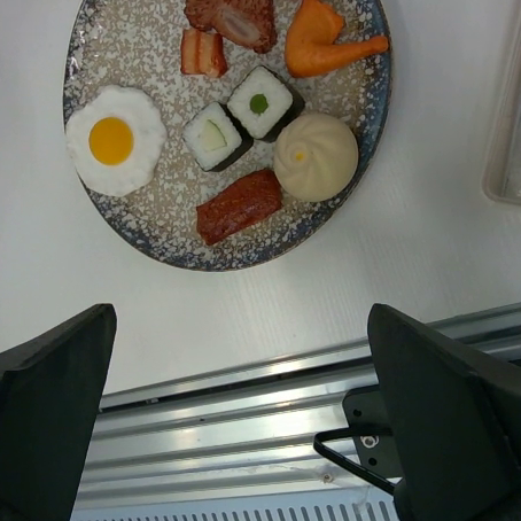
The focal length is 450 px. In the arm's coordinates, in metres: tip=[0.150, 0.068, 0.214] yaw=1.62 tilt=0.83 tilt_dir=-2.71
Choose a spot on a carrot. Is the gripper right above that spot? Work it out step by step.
Carrot: at (311, 52)
Going straight down, the gripper lands at: (348, 253)
Gap right in the image ≈ -0.020 m
Gap up in the image ≈ 0.138 m
Image right, in the arm's axes = (cos(yaw), sin(yaw)) = (cos(1.62), sin(1.62)) = (-0.049, 0.999)
Image up, in the arm's axes = (-sin(yaw), cos(yaw)) = (-0.999, -0.049)
Move = gap right * image right + gap up * image up = -0.020 * (-0.049, 0.999) + 0.138 * (-0.999, -0.049) = (-0.137, -0.027) m
Target = tip + move = (0.150, 0.068) + (-0.137, -0.027) = (0.013, 0.041) m
Length of the move = sqrt((-0.137)^2 + (-0.027)^2) = 0.140 m
Lined up (within 0.02 m)? 0.140 >= 0.02, so no
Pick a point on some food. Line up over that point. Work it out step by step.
Food: at (253, 197)
Going straight down, the gripper lands at: (348, 253)
Gap right in the image ≈ -0.066 m
Gap up in the image ≈ 0.042 m
Image right, in the arm's axes = (cos(yaw), sin(yaw)) = (cos(1.62), sin(1.62)) = (-0.049, 0.999)
Image up, in the arm's axes = (-sin(yaw), cos(yaw)) = (-0.999, -0.049)
Move = gap right * image right + gap up * image up = -0.066 * (-0.049, 0.999) + 0.042 * (-0.999, -0.049) = (-0.039, -0.068) m
Target = tip + move = (0.150, 0.068) + (-0.039, -0.068) = (0.111, 0.000) m
Length of the move = sqrt((-0.039)^2 + (-0.068)^2) = 0.078 m
Lined up before moving (within 0.02 m)? 0.078 >= 0.02, so no
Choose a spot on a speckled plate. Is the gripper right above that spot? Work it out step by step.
Speckled plate: at (130, 23)
Going straight down, the gripper lands at: (348, 253)
Gap right in the image ≈ -0.178 m
Gap up in the image ≈ 0.188 m
Image right, in the arm's axes = (cos(yaw), sin(yaw)) = (cos(1.62), sin(1.62)) = (-0.049, 0.999)
Image up, in the arm's axes = (-sin(yaw), cos(yaw)) = (-0.999, -0.049)
Move = gap right * image right + gap up * image up = -0.178 * (-0.049, 0.999) + 0.188 * (-0.999, -0.049) = (-0.179, -0.187) m
Target = tip + move = (0.150, 0.068) + (-0.179, -0.187) = (-0.029, -0.119) m
Length of the move = sqrt((-0.179)^2 + (-0.187)^2) = 0.259 m
Lined up (within 0.02 m)? 0.259 >= 0.02, so no
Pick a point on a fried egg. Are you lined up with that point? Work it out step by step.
Fried egg: at (117, 134)
Going straight down, the gripper lands at: (348, 253)
Gap right in the image ≈ -0.186 m
Gap up in the image ≈ 0.096 m
Image right, in the arm's axes = (cos(yaw), sin(yaw)) = (cos(1.62), sin(1.62)) = (-0.049, 0.999)
Image up, in the arm's axes = (-sin(yaw), cos(yaw)) = (-0.999, -0.049)
Move = gap right * image right + gap up * image up = -0.186 * (-0.049, 0.999) + 0.096 * (-0.999, -0.049) = (-0.087, -0.191) m
Target = tip + move = (0.150, 0.068) + (-0.087, -0.191) = (0.063, -0.123) m
Length of the move = sqrt((-0.087)^2 + (-0.191)^2) = 0.210 m
Lined up (within 0.02 m)? 0.210 >= 0.02, so no
